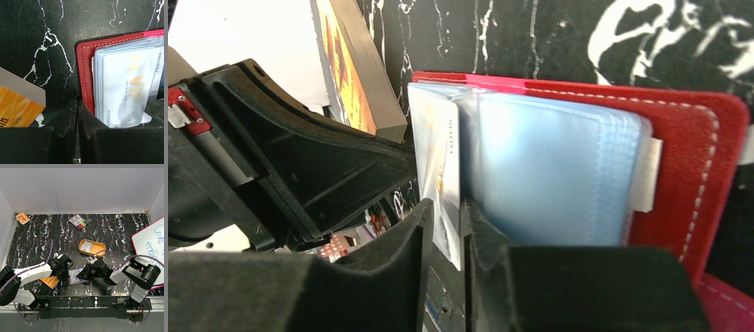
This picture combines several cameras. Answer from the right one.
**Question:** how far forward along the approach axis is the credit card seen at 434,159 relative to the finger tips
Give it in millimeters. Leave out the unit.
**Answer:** 18

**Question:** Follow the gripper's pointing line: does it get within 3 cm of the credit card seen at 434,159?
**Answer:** yes

